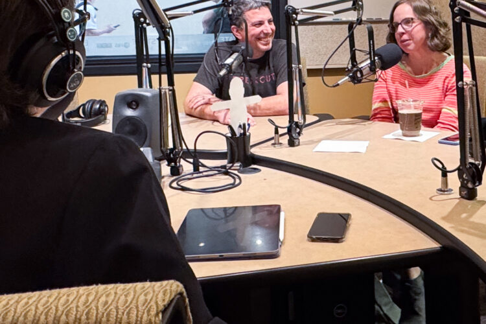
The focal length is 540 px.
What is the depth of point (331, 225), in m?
1.112
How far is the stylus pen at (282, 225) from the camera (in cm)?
113.2
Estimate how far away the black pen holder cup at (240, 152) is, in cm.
168.1
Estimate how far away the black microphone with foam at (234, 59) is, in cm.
194.0
